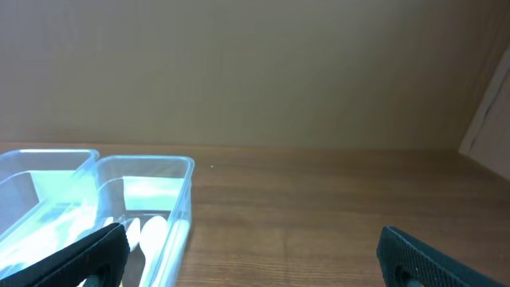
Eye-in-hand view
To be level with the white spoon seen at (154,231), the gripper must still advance 19.2 cm.
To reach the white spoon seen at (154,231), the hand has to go left.
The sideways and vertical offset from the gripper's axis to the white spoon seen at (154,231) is 13.3 cm to the left and 18.1 cm down.
